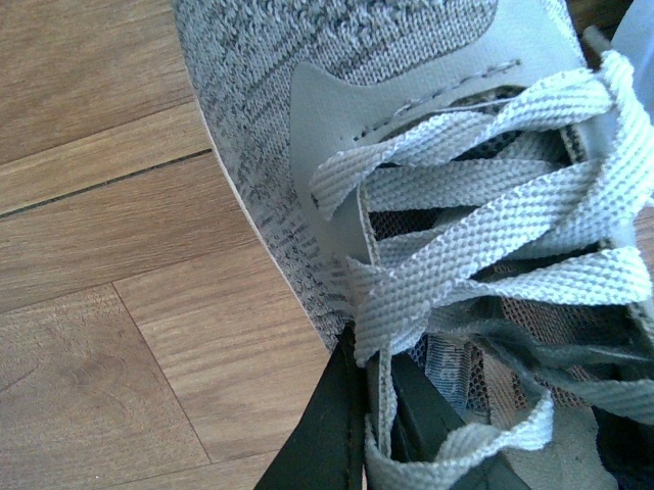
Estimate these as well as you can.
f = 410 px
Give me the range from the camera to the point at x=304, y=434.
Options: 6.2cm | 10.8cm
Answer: 6.2cm
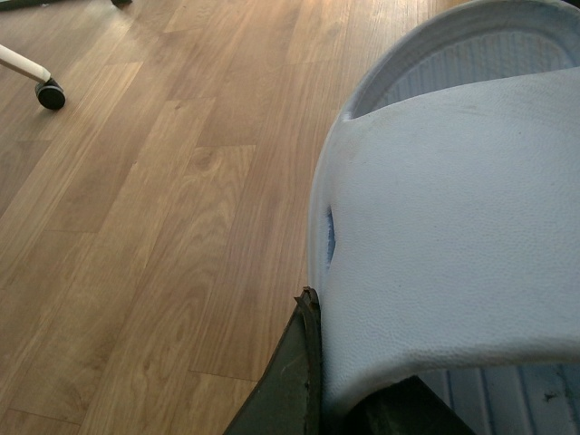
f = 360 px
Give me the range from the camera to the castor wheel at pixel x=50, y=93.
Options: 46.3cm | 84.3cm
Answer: 84.3cm
